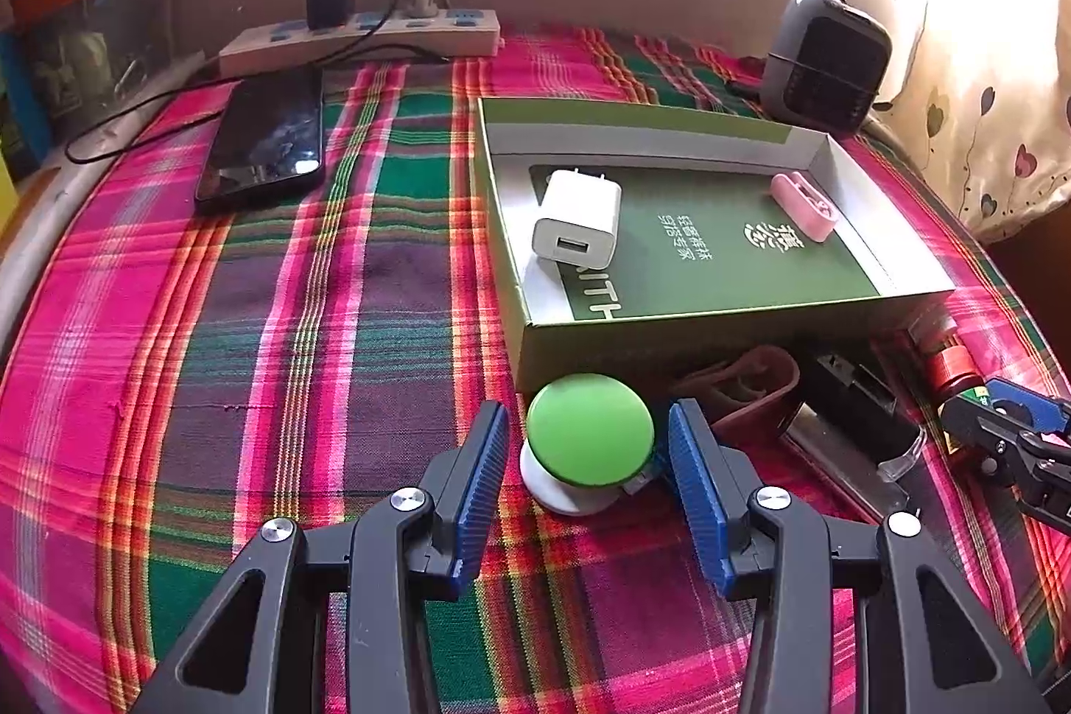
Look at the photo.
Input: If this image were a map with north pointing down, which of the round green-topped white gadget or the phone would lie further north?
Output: the round green-topped white gadget
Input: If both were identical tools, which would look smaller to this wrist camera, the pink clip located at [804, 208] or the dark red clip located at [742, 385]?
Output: the pink clip
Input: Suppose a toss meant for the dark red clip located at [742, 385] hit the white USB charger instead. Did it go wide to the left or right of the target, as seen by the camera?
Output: left
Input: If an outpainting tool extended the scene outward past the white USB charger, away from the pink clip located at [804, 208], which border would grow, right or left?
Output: left
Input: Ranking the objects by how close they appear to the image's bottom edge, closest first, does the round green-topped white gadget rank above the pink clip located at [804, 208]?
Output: yes
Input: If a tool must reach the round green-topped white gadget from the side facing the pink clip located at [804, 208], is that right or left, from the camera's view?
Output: right
